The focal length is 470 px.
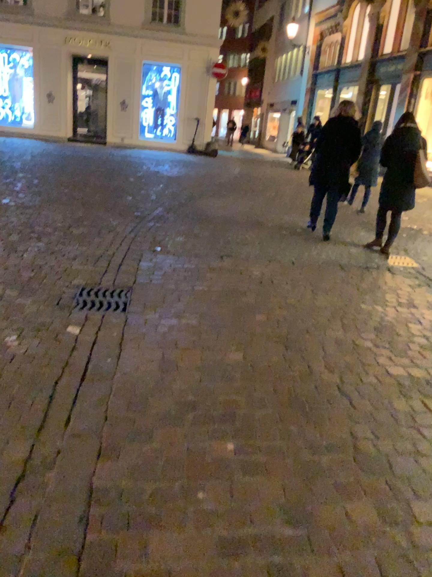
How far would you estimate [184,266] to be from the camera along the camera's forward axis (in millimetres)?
4352

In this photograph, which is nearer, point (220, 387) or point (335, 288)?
point (220, 387)

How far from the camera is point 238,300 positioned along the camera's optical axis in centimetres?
364

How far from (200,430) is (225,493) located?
0.38 meters

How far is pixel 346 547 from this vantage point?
1.54 meters

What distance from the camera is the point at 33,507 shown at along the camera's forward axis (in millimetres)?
1623

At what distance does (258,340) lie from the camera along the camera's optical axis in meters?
2.98

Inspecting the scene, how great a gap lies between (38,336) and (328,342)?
1.79 metres

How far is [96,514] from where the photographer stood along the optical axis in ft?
5.27

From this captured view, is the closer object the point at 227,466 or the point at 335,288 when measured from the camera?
the point at 227,466

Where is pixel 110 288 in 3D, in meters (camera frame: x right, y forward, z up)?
(-0.82, 3.70, -0.05)

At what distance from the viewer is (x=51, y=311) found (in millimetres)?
3178

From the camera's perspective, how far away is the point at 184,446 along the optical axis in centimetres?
197

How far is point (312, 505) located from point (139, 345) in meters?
1.45

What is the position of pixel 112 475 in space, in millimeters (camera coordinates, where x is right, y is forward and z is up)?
(-386, 1785, -726)

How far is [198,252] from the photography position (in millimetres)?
4785

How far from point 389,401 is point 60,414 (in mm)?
1605

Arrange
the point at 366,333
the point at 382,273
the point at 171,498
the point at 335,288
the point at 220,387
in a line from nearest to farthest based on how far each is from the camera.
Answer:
the point at 171,498 → the point at 220,387 → the point at 366,333 → the point at 335,288 → the point at 382,273

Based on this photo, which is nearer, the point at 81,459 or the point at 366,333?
the point at 81,459

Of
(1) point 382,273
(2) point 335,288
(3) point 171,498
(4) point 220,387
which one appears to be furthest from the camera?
(1) point 382,273

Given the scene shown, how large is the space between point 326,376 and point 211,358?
645 mm

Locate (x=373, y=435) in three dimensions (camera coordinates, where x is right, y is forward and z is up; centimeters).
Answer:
(71, 213, -69)

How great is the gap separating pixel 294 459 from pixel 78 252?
3182 millimetres
